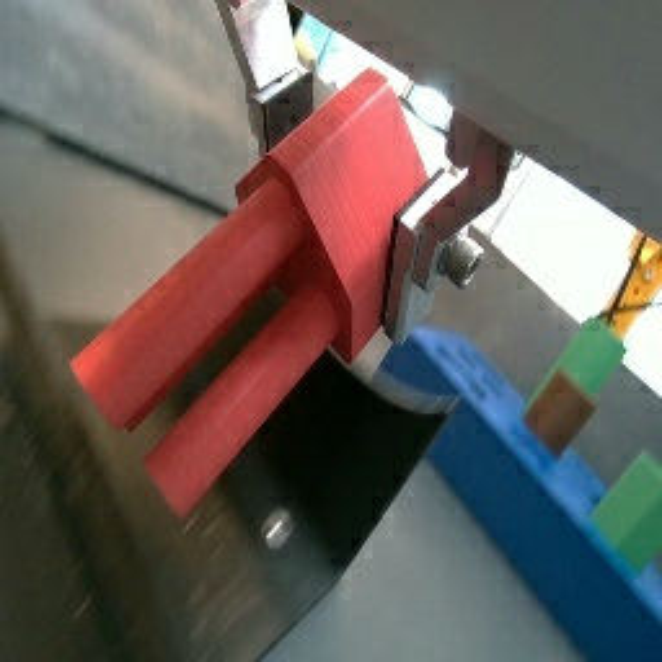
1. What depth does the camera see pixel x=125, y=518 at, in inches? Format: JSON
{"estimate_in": 4.7}
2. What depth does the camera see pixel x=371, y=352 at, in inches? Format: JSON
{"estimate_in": 16.1}
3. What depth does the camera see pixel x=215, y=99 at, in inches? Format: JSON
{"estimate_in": 15.5}
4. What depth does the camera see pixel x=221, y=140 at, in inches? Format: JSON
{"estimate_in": 15.5}
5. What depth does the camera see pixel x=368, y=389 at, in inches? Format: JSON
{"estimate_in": 6.2}
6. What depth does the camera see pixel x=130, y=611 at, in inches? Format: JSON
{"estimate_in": 4.2}
